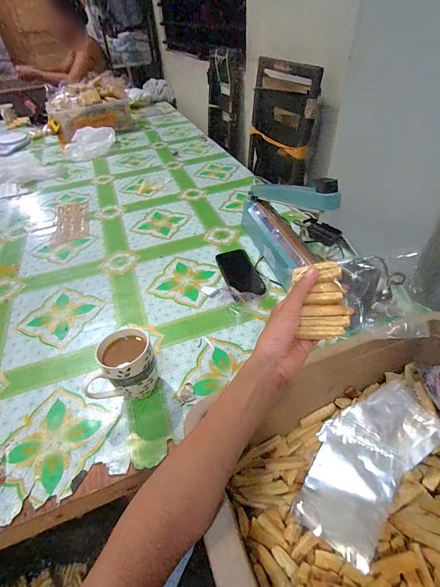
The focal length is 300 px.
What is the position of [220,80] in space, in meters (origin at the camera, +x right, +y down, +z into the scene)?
(0.004, -0.966, 1.351)

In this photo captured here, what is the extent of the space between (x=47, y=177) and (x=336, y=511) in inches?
55.34

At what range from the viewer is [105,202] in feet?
3.449

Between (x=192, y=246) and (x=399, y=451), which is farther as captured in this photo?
(x=192, y=246)

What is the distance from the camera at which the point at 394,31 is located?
52.2 cm

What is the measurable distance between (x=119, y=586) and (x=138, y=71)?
2.796m

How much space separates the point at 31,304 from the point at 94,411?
368mm

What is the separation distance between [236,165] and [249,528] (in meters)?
1.187

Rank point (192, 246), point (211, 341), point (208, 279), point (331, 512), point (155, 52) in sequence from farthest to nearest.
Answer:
point (155, 52), point (192, 246), point (208, 279), point (211, 341), point (331, 512)

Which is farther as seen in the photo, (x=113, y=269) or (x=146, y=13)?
(x=146, y=13)

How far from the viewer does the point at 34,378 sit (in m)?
0.558

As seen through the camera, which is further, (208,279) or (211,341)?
(208,279)

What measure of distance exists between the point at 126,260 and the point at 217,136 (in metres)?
1.051

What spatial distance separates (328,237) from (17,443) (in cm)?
78.1

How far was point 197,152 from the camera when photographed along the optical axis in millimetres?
1370

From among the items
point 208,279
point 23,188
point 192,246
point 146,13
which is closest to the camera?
point 208,279

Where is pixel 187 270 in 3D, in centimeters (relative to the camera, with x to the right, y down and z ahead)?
(-8.2, -5.7, 75.1)

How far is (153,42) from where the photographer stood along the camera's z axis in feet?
6.982

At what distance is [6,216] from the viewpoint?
103.7 cm

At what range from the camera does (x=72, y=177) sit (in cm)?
122.5

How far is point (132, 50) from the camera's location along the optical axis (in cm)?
209.2

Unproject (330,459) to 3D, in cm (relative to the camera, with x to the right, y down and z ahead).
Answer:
(16.5, 24.7, 44.0)

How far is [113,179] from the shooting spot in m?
1.202
